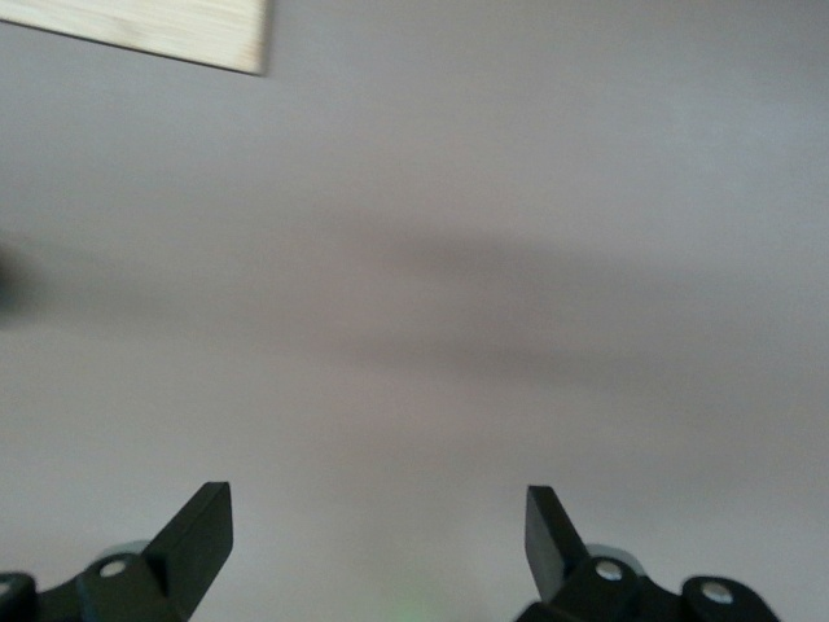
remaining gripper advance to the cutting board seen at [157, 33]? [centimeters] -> 25 centimeters
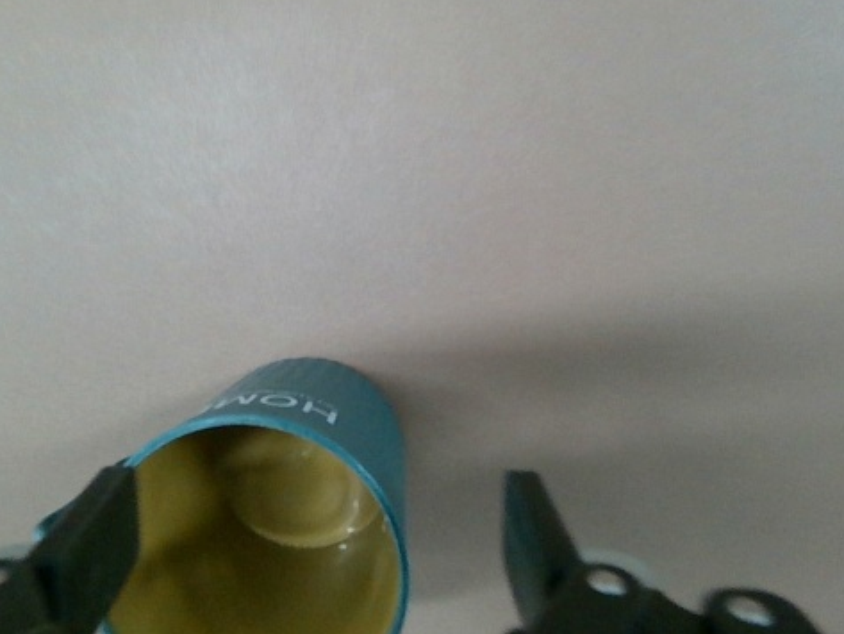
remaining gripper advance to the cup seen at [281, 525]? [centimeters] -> 9 centimeters
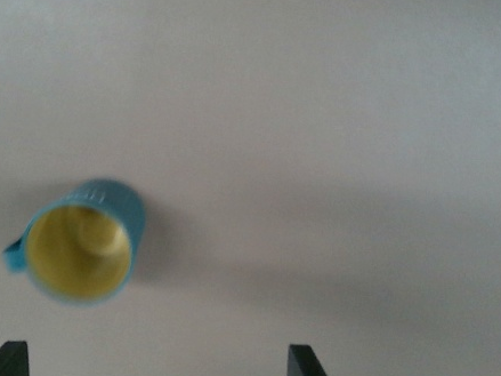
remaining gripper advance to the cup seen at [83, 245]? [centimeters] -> 26 centimeters
